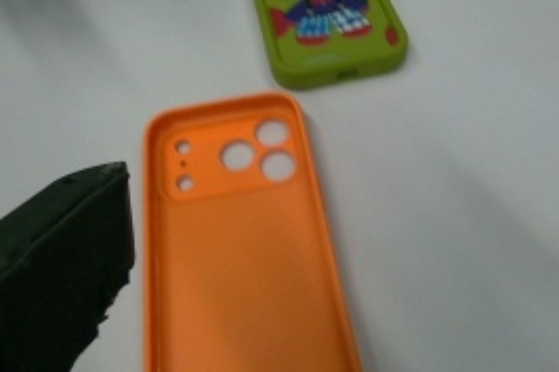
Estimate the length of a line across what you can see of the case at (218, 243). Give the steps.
Real size ≈ 7.7 cm
Edges: (146, 243), (330, 243)
Size in pixels = 330 - 146 = 184 px
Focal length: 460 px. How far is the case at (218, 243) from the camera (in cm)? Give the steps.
Distance from the camera = focal length · real size / size in pixels = 460 · 7.7 / 184 = 19.2 cm
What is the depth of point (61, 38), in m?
0.27
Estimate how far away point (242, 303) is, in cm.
17.9
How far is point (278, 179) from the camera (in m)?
0.21
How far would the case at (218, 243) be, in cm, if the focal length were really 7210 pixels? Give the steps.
Distance from the camera = focal length · real size / size in pixels = 7210 · 7.7 / 184 = 301.7 cm
